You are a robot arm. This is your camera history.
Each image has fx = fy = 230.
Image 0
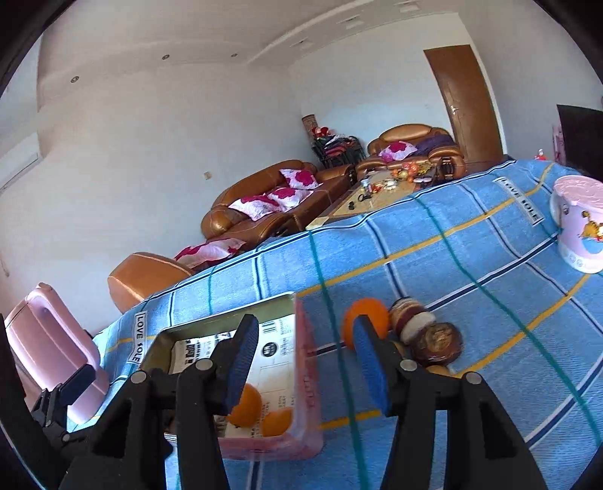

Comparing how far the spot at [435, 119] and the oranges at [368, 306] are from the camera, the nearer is the oranges at [368, 306].
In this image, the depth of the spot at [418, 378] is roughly 0.07 metres.
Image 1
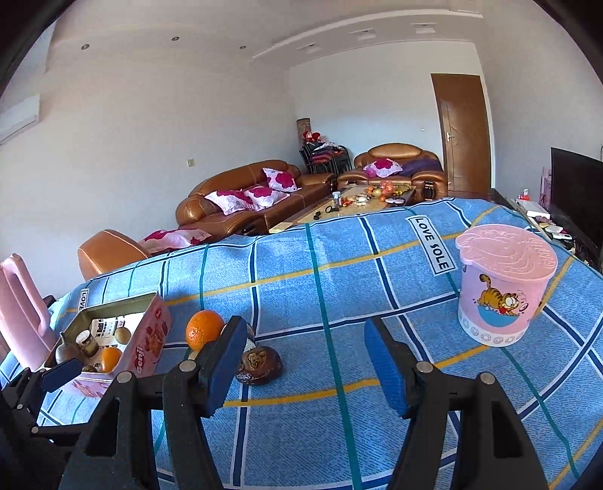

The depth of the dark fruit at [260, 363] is 0.17 metres.
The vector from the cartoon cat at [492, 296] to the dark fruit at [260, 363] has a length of 0.20 metres.
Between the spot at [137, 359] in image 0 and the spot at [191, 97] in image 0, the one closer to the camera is the spot at [137, 359] in image 0.
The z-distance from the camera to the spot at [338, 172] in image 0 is 3.16 metres.
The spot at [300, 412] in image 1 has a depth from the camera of 0.15 metres.
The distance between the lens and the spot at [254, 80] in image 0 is 2.93 metres.
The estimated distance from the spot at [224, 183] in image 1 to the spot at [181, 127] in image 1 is 0.93 metres.
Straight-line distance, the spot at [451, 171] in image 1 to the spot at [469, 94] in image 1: 1.48 metres.
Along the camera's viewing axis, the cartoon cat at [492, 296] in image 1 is 0.13 metres out.
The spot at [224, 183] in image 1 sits 2.51 metres from the camera.
